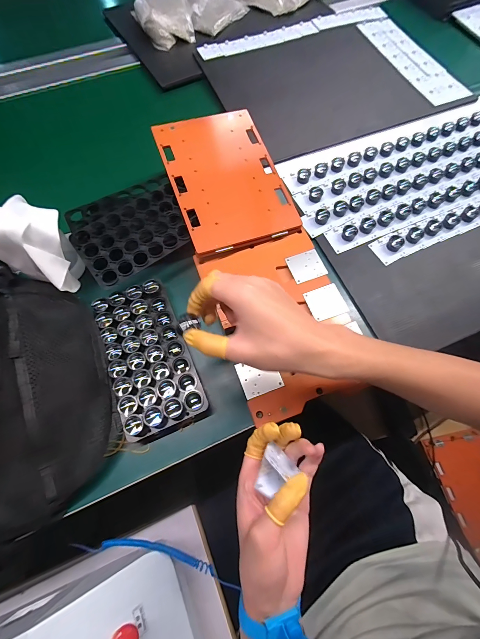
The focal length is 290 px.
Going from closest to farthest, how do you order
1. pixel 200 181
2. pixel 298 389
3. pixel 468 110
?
pixel 298 389 → pixel 200 181 → pixel 468 110

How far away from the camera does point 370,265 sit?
449mm

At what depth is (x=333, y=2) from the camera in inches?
28.43

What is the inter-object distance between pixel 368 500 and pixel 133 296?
49.6 cm

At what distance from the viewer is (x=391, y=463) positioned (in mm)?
550

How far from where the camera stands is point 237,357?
0.850 ft

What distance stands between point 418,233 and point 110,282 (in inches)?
17.96

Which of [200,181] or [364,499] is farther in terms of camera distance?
[364,499]

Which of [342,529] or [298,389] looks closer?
[298,389]

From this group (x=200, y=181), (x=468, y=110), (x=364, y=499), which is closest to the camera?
(x=200, y=181)

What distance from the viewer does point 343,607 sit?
401 mm

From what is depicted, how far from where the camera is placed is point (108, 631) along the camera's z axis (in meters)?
0.343

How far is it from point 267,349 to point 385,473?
16.85 inches

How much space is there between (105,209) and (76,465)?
346 mm

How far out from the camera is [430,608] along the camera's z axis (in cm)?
36.5

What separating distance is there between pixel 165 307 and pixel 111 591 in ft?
1.179

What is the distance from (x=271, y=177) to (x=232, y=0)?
1.952ft

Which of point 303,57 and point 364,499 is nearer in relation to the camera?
point 364,499

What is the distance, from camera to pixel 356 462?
53.7cm

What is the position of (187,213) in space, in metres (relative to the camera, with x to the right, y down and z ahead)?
(-0.074, -0.149, 0.414)

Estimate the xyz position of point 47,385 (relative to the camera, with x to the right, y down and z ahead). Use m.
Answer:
(-0.231, 0.079, 0.354)

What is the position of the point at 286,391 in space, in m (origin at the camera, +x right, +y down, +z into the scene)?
(0.055, 0.086, 0.349)

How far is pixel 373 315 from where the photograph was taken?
0.420 metres
